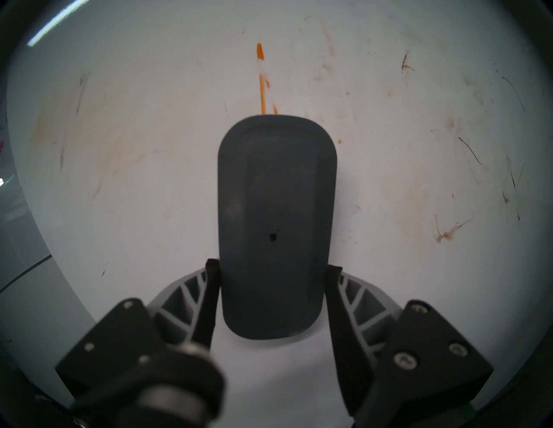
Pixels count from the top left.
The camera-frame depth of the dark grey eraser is 3.9 inches.
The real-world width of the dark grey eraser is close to 2.3 inches.
